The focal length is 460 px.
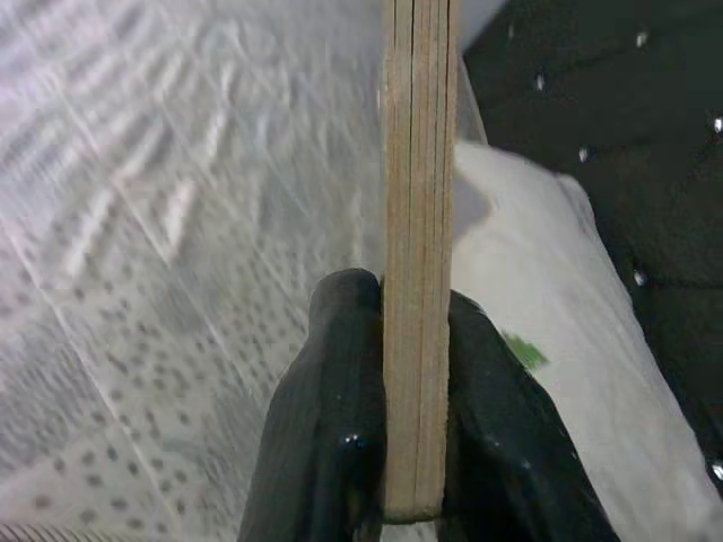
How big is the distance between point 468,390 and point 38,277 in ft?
1.256

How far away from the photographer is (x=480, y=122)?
1.142m

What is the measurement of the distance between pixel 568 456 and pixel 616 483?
448 mm

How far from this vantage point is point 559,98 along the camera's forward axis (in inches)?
37.46

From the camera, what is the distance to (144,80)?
52.1cm

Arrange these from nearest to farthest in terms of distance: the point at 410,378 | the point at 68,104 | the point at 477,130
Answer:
the point at 410,378, the point at 68,104, the point at 477,130

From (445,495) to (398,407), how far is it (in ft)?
0.048

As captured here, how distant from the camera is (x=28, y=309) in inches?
12.94

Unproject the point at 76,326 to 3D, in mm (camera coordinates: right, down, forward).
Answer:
(-217, 40, 342)

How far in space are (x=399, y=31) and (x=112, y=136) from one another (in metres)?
0.472

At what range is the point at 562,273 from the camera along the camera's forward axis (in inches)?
20.90

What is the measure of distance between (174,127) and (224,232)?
0.471 feet

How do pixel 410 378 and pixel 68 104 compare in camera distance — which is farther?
pixel 68 104

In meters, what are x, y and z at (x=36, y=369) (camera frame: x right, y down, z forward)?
(-0.225, 0.065, 0.313)

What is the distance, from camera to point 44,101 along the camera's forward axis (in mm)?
429

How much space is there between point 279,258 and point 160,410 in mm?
205

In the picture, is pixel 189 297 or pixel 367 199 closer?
pixel 189 297

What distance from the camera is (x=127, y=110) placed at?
1.584 feet

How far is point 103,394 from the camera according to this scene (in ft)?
1.079

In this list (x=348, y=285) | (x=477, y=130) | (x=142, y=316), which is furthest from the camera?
(x=477, y=130)

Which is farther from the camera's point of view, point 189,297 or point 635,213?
point 635,213

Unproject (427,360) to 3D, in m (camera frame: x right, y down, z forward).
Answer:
(0.008, 0.012, 0.064)

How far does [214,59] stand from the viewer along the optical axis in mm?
626
